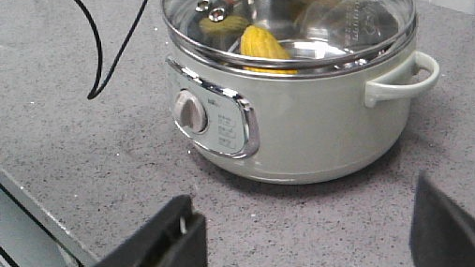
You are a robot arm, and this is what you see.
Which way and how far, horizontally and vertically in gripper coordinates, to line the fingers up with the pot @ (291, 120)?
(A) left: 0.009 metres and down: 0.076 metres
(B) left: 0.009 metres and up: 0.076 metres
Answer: (A) left: 0.009 metres and down: 0.076 metres
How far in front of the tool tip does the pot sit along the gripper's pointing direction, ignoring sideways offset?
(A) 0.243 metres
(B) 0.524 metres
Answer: (A) 0.243 metres
